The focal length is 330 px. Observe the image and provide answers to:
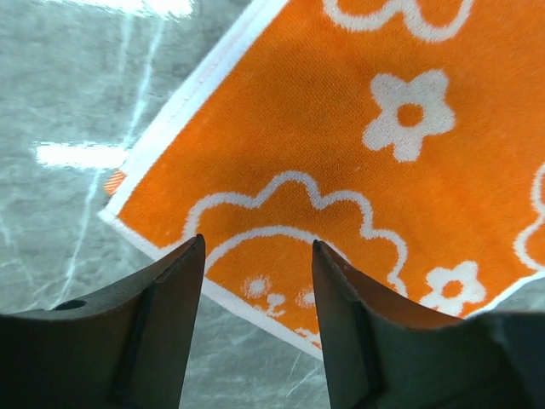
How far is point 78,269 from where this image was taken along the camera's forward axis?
18.8 cm

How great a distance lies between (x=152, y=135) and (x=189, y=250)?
7.1cm

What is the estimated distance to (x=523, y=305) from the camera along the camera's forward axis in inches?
10.66

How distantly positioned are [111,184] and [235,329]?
12.5 cm

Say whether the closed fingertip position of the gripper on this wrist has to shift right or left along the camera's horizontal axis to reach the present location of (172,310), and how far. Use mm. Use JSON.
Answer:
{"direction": "left", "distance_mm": 25}

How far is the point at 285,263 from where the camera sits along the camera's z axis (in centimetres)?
20.2

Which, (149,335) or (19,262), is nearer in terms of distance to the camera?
(149,335)

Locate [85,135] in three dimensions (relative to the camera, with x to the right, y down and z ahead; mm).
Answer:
(-90, -35, 160)

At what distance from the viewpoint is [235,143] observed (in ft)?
0.551

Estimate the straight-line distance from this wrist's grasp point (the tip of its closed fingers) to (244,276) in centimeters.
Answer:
5.9

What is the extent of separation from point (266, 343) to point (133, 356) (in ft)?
0.582

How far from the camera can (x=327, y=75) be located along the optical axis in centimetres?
16.0

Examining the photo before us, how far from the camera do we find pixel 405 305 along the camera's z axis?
0.256ft

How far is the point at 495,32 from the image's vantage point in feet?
0.540

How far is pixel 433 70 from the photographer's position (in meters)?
0.168

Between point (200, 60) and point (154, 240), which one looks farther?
point (154, 240)

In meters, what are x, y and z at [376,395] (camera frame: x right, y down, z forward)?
(0.021, 0.038, 0.066)

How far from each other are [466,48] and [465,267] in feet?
0.466

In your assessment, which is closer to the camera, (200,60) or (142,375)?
(142,375)

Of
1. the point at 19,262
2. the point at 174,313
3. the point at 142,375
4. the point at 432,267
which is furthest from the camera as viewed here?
the point at 432,267

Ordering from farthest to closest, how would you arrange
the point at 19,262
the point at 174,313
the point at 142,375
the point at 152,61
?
the point at 19,262 → the point at 152,61 → the point at 174,313 → the point at 142,375

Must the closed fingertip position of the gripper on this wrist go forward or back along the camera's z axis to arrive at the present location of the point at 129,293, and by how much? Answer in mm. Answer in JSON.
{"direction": "back", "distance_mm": 65}

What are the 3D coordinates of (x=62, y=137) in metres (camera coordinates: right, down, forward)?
(-0.100, -0.033, 0.159)

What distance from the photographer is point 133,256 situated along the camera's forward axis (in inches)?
7.54

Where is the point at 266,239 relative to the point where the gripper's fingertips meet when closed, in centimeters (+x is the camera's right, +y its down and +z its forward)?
(0.3, 0.1, 4.4)

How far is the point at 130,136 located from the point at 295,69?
0.086 meters

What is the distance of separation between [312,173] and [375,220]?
52 millimetres
